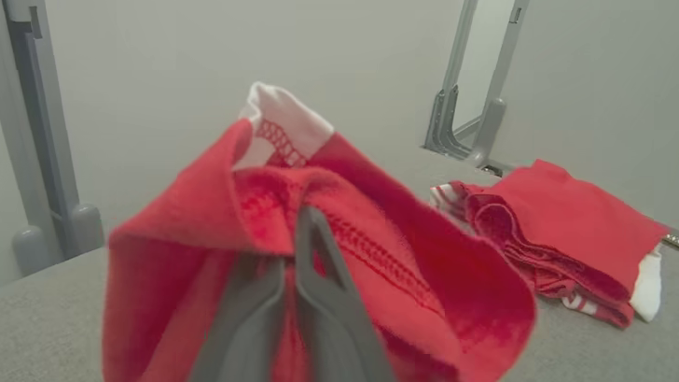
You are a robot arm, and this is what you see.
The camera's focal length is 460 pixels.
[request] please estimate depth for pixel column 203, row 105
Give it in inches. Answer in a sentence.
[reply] The range from the camera to pixel column 203, row 105 is 27 in.
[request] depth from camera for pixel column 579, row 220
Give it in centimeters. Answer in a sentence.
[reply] The camera sees pixel column 579, row 220 at a depth of 40 cm.
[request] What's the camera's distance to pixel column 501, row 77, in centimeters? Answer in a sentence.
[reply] From the viewpoint of this photo, pixel column 501, row 77 is 109 cm away.
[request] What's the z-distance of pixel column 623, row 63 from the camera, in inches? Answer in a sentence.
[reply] The distance from the camera to pixel column 623, row 63 is 36 in.
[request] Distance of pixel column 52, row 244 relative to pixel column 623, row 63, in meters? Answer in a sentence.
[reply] The estimated distance from pixel column 52, row 244 to pixel column 623, row 63 is 1.04 m.
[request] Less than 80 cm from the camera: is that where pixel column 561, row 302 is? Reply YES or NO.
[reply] YES
